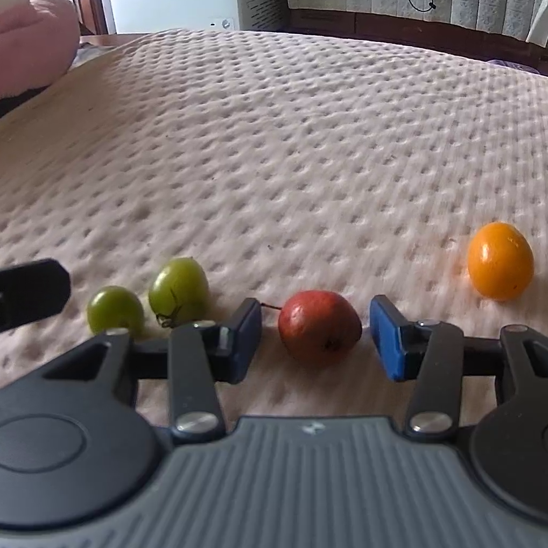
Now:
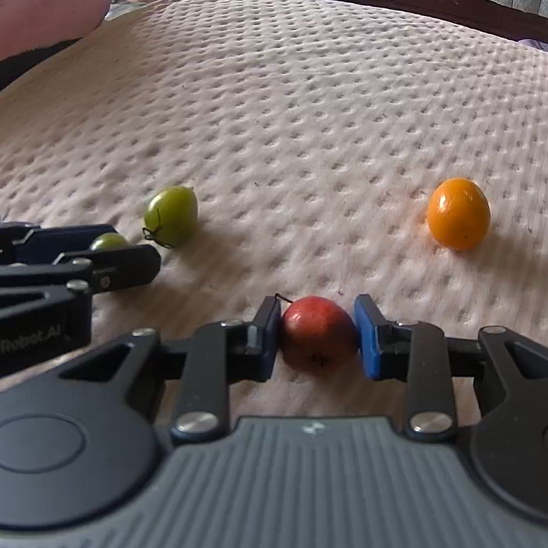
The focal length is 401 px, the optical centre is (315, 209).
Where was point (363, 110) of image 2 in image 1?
[369, 152]
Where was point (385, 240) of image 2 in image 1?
[426, 299]
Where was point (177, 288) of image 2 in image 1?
hidden
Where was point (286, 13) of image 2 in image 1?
[266, 51]
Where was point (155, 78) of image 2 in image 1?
[135, 127]
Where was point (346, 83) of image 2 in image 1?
[345, 124]
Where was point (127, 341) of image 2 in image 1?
on the gripper
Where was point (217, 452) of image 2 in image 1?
on the gripper
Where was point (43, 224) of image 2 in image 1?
hidden
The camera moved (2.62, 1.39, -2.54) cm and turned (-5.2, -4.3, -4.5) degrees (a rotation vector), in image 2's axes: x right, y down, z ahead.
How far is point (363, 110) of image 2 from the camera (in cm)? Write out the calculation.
Same point in image 1: (369, 152)
Lens distortion: small
Without the rotation = (369, 152) rotated by (5.2, 4.3, 4.5) degrees = (407, 119)
Parallax in x = 407 − 363 = 44 px
Pixels from centre = 407 − 315 = 92 px
Depth = (focal length × move right − pixels from centre × move ahead) ÷ parallax = (401 × 2.62 − 92 × (-2.54)) ÷ 44 = (1050.62 − (-233.68)) ÷ 44 = 1284.3 ÷ 44 = 29.2 cm
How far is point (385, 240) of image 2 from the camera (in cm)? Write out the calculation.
Same point in image 1: (426, 299)
Lens distortion: small
Without the rotation = (426, 299) rotated by (5.2, 4.3, 4.5) degrees = (451, 273)
Parallax in x = 451 − 385 = 66 px
Pixels from centre = 451 − 315 = 136 px
Depth = (focal length × move right − pixels from centre × move ahead) ÷ parallax = (401 × 2.62 − 136 × (-2.54)) ÷ 66 = (1050.62 − (-345.44)) ÷ 66 = 1396.06 ÷ 66 = 21.2 cm
